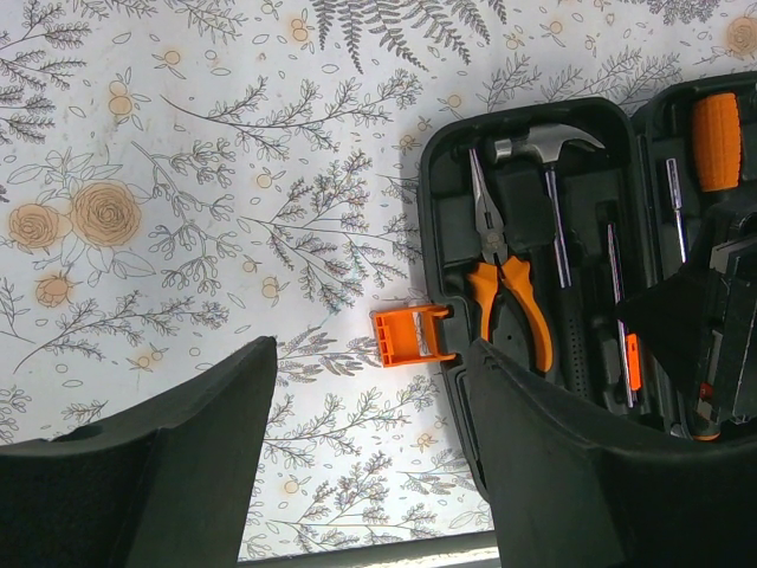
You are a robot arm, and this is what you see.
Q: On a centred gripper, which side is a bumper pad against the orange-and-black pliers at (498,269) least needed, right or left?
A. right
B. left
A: B.
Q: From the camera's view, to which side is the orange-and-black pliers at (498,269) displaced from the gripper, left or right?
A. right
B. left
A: A.
